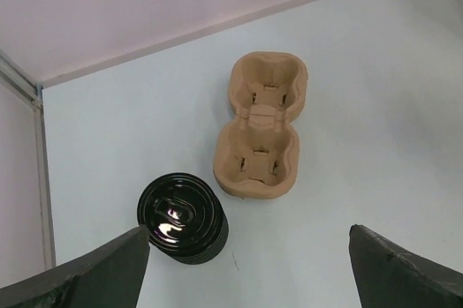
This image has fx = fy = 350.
The off-center distance of the takeout coffee at (182, 217) from the gripper centerline is 76 mm left.
Lining my fingers up with the cup carrier at (262, 124) takes a sideways move of 17 mm right.
Depth-wise, along the approach, the cup carrier at (262, 124) lies in front of the fingers by 272 mm.
